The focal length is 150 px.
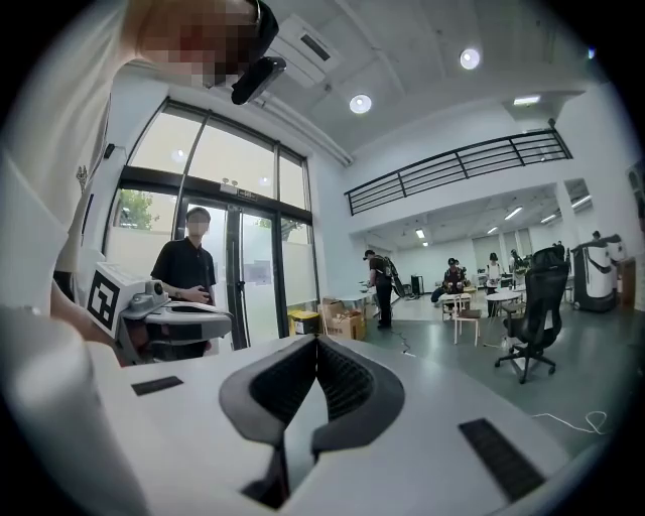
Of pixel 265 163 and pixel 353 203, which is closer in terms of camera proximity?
pixel 265 163

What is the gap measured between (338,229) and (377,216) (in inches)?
41.66

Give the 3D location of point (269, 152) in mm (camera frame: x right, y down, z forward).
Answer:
(-1160, -2469, 2969)

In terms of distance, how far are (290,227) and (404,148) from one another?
3.656 metres

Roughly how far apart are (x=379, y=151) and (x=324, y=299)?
4315 mm

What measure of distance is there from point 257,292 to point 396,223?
357.8cm

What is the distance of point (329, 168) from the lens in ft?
12.859

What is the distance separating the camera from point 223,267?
198.4 cm

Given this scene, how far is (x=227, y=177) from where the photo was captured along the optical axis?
2127 millimetres

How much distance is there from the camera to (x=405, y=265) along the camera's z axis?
712.4cm

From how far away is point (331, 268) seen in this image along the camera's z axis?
3357mm

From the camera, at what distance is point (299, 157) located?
3.653 m

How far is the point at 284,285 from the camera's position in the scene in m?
2.731

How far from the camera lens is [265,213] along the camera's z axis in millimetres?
2642

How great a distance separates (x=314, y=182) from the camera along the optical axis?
3.483m

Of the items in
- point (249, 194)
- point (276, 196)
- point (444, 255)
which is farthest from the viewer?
point (444, 255)

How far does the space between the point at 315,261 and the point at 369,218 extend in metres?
1.806

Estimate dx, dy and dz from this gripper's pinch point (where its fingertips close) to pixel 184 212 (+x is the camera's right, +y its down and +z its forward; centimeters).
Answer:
(-186.8, -72.2, 154.0)

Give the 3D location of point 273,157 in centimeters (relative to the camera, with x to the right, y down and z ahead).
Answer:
(-107.2, -236.3, 303.5)

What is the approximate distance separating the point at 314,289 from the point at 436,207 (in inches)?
127.85

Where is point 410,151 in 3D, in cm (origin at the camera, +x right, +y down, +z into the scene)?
(234.4, -282.2, 311.2)

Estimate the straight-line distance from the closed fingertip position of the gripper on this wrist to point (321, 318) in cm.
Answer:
278.7

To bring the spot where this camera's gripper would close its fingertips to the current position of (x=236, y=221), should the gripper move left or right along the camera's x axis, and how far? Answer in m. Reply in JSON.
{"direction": "left", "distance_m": 1.324}

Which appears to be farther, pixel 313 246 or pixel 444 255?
pixel 444 255

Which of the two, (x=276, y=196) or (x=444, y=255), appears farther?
(x=444, y=255)

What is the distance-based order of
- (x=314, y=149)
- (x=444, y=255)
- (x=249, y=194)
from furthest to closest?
(x=444, y=255)
(x=314, y=149)
(x=249, y=194)

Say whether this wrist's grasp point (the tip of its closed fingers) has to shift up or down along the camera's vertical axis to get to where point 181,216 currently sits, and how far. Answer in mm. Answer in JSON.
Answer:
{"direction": "up", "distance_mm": 655}
